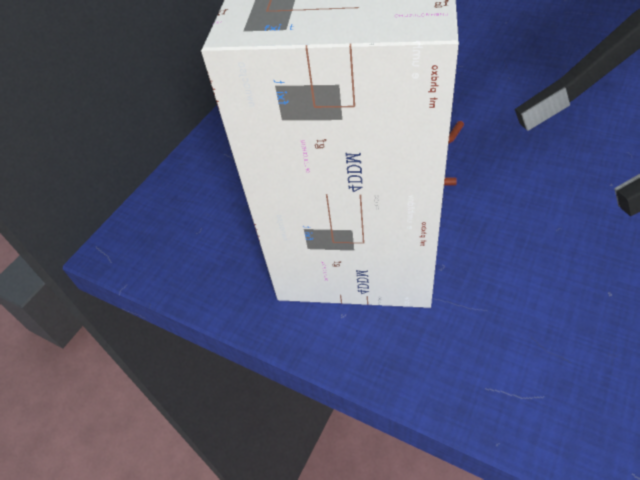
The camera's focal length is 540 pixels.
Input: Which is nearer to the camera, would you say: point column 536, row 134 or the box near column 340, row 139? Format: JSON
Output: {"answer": "box near column 340, row 139"}
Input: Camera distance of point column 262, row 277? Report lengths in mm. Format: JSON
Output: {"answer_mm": 362}
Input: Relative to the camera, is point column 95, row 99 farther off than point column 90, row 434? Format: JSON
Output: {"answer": false}
